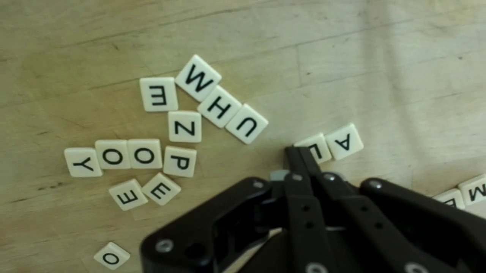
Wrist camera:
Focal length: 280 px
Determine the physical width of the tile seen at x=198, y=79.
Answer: Roughly 0.7 inches.
